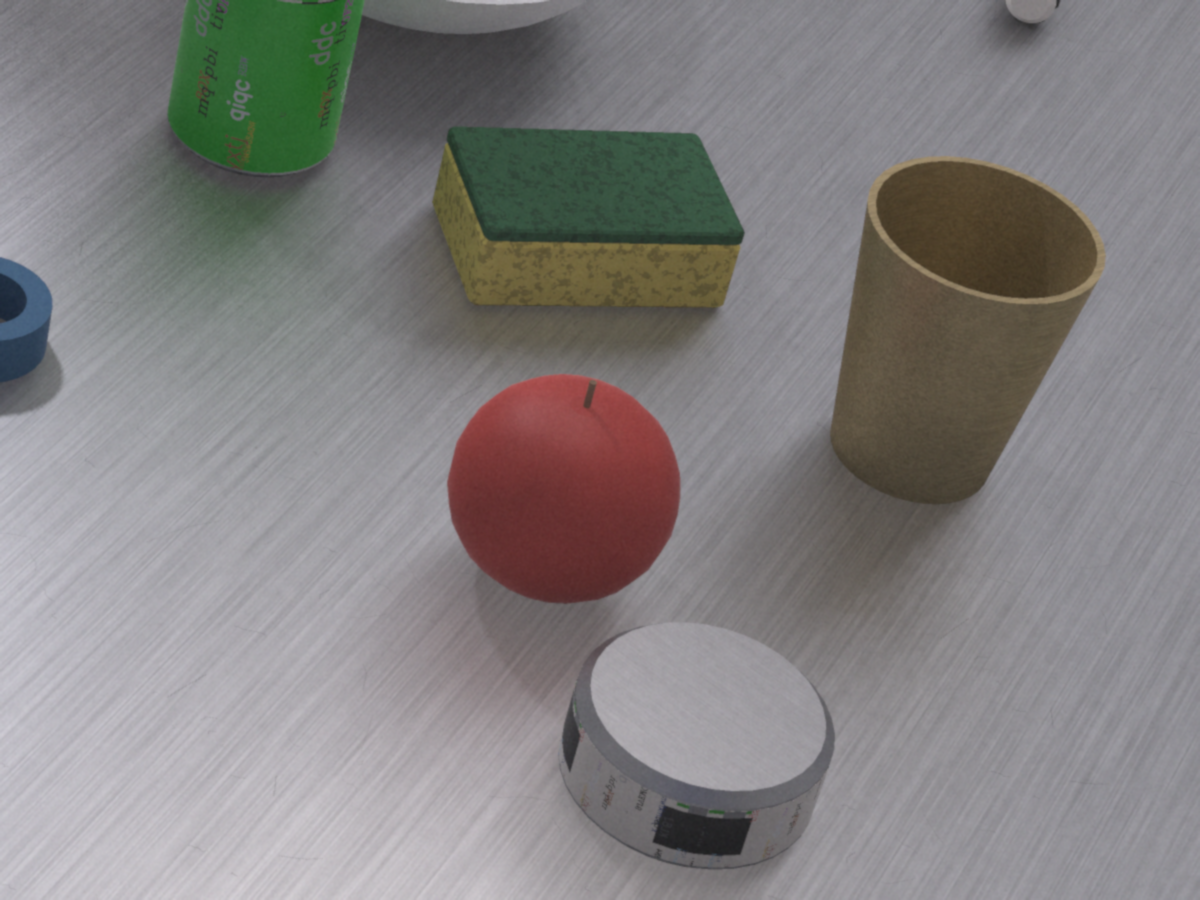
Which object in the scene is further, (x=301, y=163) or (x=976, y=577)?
(x=301, y=163)

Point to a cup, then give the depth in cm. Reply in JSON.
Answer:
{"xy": [945, 340], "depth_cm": 123.6}

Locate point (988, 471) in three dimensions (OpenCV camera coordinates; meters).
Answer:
(0.142, 0.008, 1.298)

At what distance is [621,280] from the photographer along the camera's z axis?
133.6cm

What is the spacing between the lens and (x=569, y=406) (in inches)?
46.15

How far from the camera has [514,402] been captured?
1.177 metres

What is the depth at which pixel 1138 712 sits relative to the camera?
1.228m

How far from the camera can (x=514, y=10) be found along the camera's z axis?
1421mm

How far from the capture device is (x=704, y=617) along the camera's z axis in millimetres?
1217

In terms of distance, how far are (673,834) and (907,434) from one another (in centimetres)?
22.4

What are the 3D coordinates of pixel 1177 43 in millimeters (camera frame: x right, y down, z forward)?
(260, -183, 1597)

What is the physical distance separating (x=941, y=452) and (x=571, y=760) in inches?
8.68

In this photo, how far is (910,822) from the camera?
1159 millimetres

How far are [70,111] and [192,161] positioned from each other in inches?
2.07

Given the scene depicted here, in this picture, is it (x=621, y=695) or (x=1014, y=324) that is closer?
(x=621, y=695)

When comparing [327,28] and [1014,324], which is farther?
[327,28]

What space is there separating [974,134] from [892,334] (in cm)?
27.3

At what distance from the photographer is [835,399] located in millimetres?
1304
